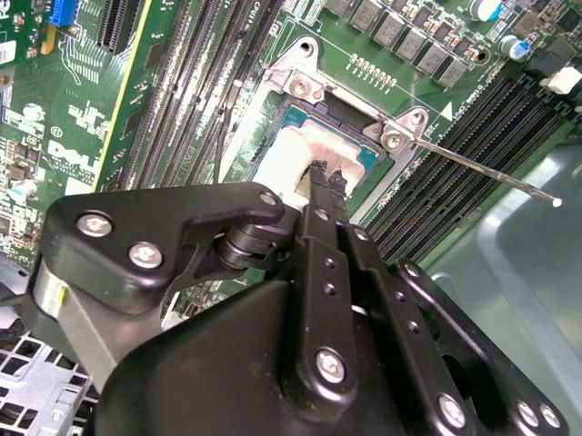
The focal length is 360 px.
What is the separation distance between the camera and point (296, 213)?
0.409 feet

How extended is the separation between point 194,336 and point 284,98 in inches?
4.51

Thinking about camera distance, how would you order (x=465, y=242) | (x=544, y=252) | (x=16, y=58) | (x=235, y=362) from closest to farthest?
(x=235, y=362)
(x=16, y=58)
(x=544, y=252)
(x=465, y=242)

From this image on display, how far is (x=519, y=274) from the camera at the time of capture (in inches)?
6.09

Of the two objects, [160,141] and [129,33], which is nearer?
[129,33]

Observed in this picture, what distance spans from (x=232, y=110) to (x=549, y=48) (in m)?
0.125

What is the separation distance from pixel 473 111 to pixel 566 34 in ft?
0.130

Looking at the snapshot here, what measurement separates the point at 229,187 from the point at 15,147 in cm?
13.2

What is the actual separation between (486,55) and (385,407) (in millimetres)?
137

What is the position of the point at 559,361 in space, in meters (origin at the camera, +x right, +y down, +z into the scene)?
(0.095, 0.051, 0.126)

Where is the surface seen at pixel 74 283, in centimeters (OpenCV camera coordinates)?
(-4.1, 1.3, 6.8)

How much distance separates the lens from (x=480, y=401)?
86 mm

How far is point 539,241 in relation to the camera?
6.07 inches

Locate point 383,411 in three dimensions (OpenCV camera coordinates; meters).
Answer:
(0.018, 0.037, 0.067)

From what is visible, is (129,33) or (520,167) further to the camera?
(520,167)

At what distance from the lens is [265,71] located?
14.5cm

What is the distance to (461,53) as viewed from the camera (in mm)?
140

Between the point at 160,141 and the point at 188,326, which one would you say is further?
the point at 160,141

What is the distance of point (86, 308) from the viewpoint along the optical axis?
6.6 cm

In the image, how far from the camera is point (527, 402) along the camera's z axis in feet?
0.267

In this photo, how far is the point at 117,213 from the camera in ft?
0.249

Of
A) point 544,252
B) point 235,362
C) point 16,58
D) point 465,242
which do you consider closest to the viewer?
point 235,362

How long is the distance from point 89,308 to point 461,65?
0.146 m
